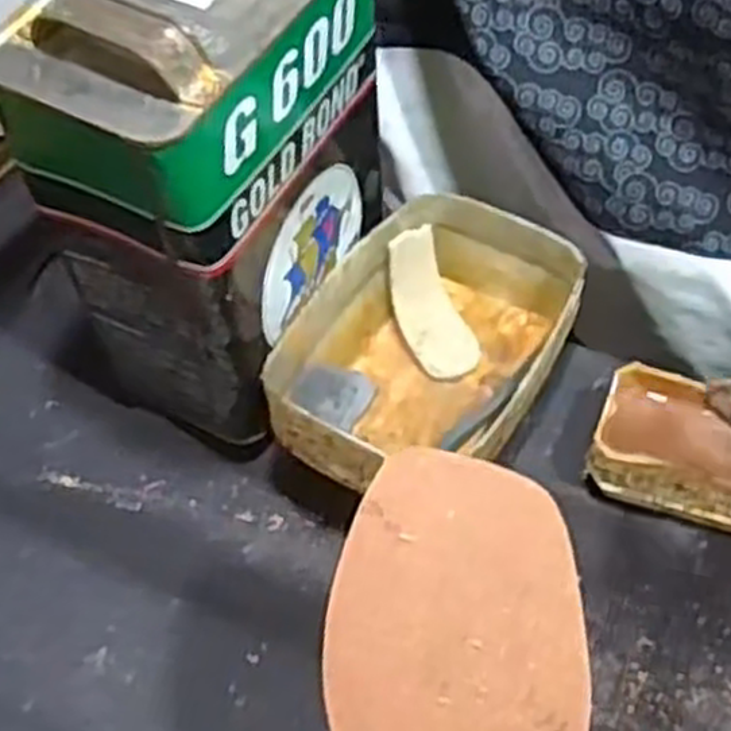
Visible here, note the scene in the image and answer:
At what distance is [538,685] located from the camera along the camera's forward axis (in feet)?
1.12

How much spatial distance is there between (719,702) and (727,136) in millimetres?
364

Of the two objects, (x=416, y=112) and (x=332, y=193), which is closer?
(x=332, y=193)

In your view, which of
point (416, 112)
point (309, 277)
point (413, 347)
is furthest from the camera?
point (416, 112)

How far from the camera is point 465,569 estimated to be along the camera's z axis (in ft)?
1.12

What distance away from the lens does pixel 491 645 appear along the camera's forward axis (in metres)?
0.34

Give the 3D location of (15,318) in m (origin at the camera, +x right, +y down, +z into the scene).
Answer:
(-0.217, -0.029, 0.660)

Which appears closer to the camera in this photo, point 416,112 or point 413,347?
point 413,347

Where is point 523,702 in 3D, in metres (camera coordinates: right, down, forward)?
(0.052, 0.110, 0.341)

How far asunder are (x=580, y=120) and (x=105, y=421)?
0.37 metres

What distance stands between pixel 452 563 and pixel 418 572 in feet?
0.04

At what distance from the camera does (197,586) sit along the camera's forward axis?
0.55 meters

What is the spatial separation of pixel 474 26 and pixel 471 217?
0.506 feet

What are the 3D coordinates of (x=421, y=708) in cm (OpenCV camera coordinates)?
(1.9, 11.1, 33.6)

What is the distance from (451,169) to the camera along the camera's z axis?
87.1 cm

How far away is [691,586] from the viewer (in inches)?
21.17

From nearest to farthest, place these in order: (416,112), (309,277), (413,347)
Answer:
(309,277) < (413,347) < (416,112)

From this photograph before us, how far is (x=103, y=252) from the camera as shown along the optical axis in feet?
1.64

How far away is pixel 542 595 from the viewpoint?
0.34 metres

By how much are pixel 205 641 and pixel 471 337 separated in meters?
0.23

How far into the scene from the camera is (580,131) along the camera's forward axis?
2.291 ft

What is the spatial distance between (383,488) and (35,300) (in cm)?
38.7
